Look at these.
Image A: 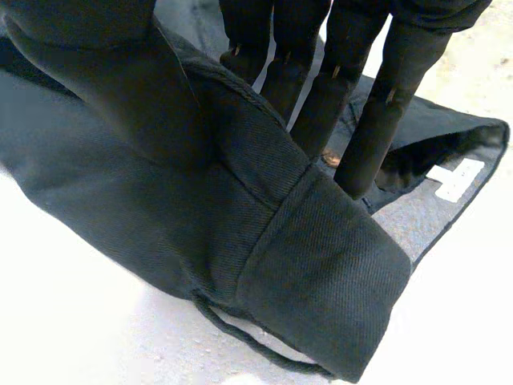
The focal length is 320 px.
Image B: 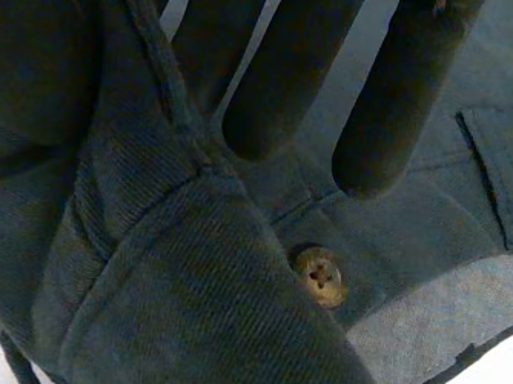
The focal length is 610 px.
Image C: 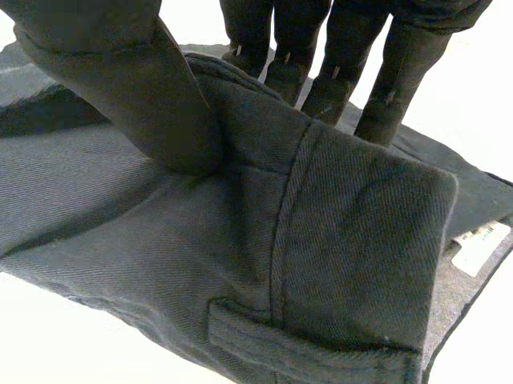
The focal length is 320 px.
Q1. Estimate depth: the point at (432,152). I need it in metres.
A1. Depth: 0.328 m.

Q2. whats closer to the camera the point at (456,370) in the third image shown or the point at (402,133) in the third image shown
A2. It looks like the point at (456,370) in the third image shown is nearer.

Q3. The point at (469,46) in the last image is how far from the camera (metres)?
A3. Looks like 0.554 m.

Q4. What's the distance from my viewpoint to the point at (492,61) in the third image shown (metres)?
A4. Around 0.541 m.

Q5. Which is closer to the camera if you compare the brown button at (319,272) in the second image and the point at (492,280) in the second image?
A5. the brown button at (319,272) in the second image

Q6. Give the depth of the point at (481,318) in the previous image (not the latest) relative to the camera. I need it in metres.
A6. About 0.218 m.

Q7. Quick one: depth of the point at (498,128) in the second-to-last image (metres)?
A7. 0.252 m or so.

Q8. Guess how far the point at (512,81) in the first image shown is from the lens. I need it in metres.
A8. Around 0.499 m.

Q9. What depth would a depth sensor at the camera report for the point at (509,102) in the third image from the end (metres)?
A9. Close to 0.504 m.

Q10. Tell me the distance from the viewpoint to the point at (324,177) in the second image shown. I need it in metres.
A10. 0.209 m, roughly.

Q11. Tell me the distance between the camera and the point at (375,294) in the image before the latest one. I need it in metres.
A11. About 0.195 m.

